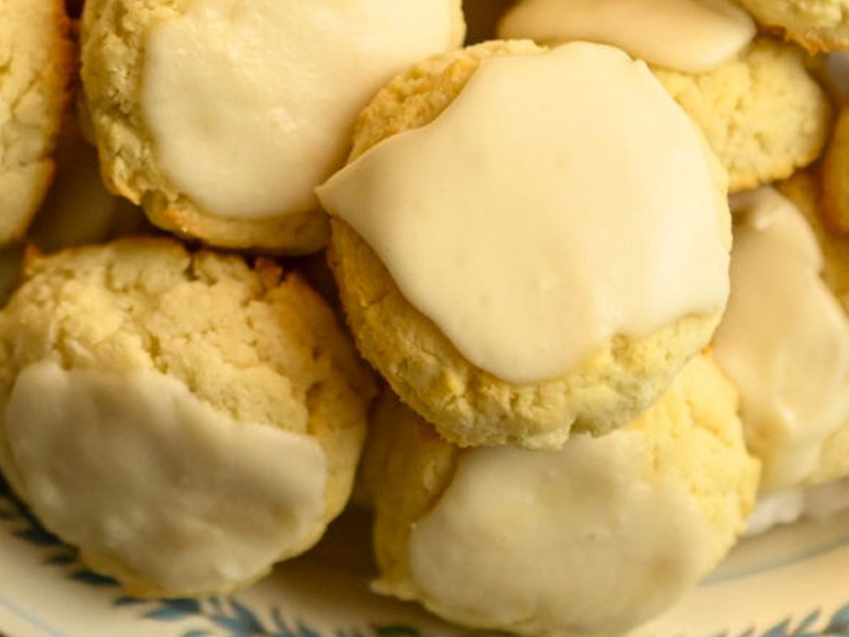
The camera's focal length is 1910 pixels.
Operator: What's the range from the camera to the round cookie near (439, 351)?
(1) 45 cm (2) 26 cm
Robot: (2)
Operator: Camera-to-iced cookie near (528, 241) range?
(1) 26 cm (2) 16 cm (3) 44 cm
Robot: (1)
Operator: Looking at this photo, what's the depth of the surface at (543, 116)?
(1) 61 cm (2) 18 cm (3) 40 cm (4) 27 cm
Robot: (4)
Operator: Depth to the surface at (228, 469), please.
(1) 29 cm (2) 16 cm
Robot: (1)
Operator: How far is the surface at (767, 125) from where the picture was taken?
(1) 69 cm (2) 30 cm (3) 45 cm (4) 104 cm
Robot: (2)
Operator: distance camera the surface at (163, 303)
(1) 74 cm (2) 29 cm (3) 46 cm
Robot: (2)
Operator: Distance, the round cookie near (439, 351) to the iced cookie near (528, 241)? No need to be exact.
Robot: 2 cm.
